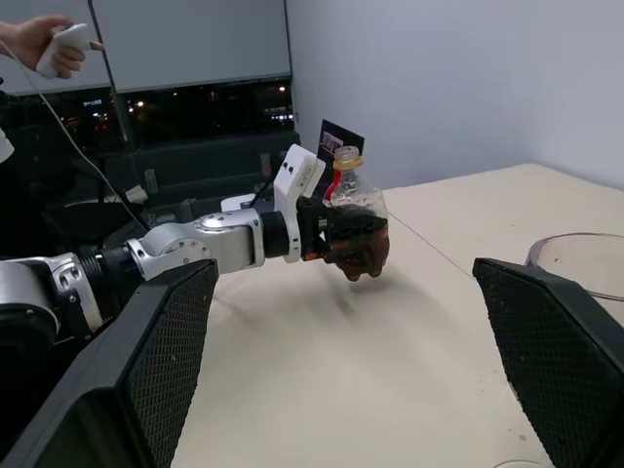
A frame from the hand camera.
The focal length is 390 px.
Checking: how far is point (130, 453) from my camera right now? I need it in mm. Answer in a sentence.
From the viewpoint of this photo, point (130, 453) is 61 millimeters away.

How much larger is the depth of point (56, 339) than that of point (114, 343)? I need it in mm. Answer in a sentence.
The difference in camera distance, point (56, 339) minus point (114, 343), is 225 millimeters.

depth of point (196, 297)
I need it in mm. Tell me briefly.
By my estimate, point (196, 297) is 87 millimeters from the camera.

